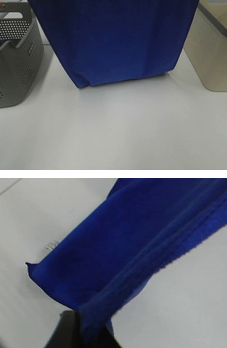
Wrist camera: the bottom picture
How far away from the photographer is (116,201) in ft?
1.904

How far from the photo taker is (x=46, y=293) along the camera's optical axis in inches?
20.70

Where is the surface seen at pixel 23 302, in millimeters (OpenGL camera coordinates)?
(-153, -68, -523)

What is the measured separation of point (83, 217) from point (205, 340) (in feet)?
0.956

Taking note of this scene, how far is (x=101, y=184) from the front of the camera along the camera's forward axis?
0.600 m

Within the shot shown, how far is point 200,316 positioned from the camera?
0.521m

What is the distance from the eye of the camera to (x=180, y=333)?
51.1cm

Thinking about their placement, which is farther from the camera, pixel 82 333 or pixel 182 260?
pixel 182 260

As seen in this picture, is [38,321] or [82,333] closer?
[82,333]

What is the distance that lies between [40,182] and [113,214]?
16.2cm

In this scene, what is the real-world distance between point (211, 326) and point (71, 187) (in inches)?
13.73

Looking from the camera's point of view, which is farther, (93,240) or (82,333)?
(93,240)

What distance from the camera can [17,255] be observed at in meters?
0.550

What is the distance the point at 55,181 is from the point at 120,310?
0.926ft

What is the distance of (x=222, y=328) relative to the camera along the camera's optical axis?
51.6cm

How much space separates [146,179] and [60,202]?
0.169 m

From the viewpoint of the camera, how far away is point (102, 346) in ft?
0.296

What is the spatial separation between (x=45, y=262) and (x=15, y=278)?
0.059 m

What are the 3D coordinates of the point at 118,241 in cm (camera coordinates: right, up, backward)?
(0.9, 3.9, -55.5)

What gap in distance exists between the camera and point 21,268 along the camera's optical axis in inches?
21.33

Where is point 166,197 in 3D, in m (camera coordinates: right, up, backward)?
(0.098, 0.122, -0.587)
